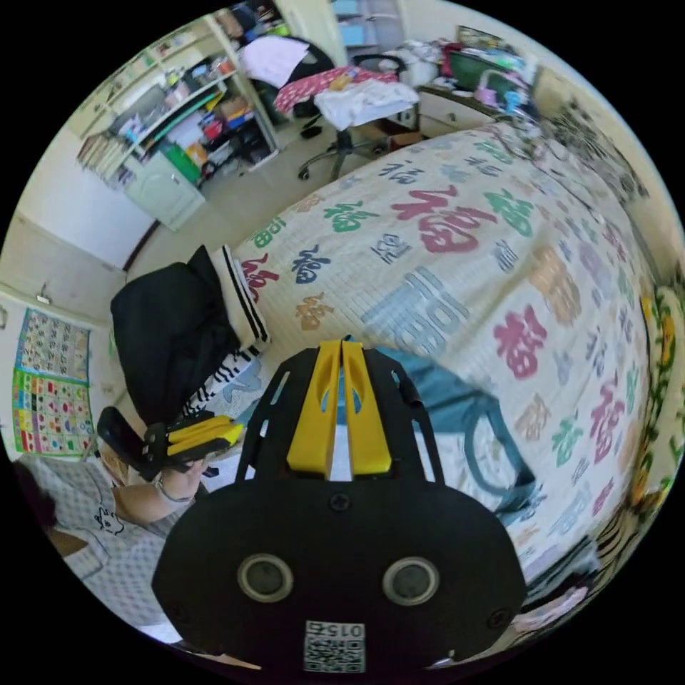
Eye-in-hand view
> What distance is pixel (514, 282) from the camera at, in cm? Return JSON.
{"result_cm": 28.3}
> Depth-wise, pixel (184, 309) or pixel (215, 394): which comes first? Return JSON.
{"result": "pixel (184, 309)"}
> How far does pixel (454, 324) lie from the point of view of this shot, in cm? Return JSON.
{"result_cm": 29.6}
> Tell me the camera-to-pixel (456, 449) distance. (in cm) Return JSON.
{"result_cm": 26.2}
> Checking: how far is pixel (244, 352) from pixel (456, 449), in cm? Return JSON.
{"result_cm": 38.4}
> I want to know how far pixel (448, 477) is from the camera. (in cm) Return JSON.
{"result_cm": 25.5}
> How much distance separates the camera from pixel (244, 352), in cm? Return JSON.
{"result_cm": 31.8}
